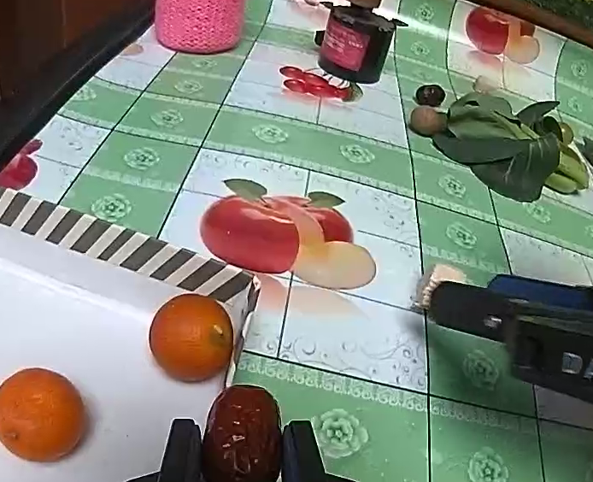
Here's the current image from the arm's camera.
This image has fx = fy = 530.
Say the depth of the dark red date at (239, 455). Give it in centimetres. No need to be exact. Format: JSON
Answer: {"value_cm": 11}
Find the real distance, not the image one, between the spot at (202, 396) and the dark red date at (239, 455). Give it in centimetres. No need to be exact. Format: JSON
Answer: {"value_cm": 8}
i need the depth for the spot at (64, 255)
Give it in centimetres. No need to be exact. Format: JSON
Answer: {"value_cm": 20}
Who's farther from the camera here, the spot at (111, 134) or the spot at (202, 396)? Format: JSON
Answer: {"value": "spot at (111, 134)"}
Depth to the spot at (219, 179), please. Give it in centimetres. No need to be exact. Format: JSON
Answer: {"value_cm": 30}
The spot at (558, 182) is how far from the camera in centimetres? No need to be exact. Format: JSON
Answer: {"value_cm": 38}
